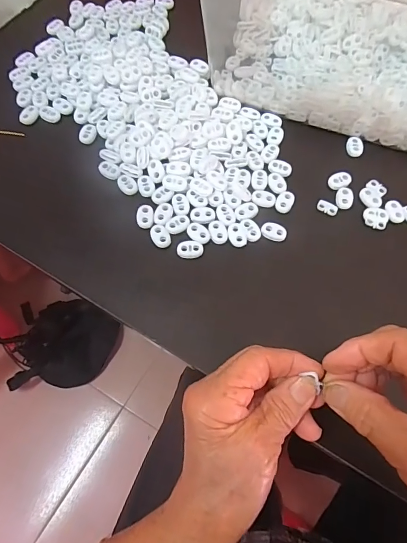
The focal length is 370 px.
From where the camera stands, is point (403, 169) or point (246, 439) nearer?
point (246, 439)

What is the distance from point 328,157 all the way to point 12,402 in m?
1.203

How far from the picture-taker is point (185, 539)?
19.9cm

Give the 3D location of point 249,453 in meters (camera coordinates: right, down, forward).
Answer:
(0.024, 0.093, 0.192)

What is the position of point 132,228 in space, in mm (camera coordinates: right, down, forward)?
(-63, -38, 331)

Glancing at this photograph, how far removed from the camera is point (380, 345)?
0.203 meters

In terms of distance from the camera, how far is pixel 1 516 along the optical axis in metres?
1.717

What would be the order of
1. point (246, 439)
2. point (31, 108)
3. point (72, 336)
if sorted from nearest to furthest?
point (246, 439), point (31, 108), point (72, 336)

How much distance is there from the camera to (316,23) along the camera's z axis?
0.418 metres

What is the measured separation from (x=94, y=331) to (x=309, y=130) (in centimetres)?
81.3

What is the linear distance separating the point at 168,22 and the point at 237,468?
47.2cm

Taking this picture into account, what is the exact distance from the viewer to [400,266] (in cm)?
32.7

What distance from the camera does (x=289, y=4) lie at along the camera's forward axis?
416mm

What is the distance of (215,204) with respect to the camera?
342 mm

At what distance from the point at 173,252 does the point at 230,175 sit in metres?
0.094

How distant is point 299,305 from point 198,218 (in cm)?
11.7

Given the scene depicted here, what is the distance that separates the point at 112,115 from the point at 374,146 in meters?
0.267

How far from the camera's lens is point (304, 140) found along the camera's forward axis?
37.6 cm

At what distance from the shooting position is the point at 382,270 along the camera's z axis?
32.6cm

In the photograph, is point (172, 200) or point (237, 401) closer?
point (237, 401)

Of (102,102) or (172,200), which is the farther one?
(102,102)

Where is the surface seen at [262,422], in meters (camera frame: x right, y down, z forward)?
(0.032, 0.084, 0.207)

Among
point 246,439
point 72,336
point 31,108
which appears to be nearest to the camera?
point 246,439
